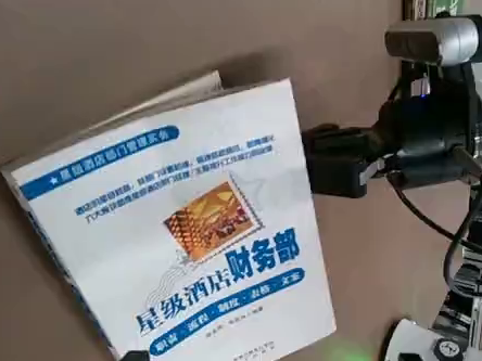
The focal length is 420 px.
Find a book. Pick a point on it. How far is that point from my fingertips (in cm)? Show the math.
Where the fingertips would meet: at (277, 358), depth ≈ 15.6 cm
Book: at (173, 210), depth ≈ 27.7 cm
Ahead = object depth - fingertip depth = 27.7 - 15.6 = 12.1 cm
Right of the fingertips ≈ -7.5 cm
Down from the fingertips ≈ -5.8 cm
Distance = √(ahead² + right² + down²) = √(12.1² + (-7.5)² + (-5.8)²) = 15.4 cm
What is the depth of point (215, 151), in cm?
27.8
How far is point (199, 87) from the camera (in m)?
0.32
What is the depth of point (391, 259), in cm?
78.6
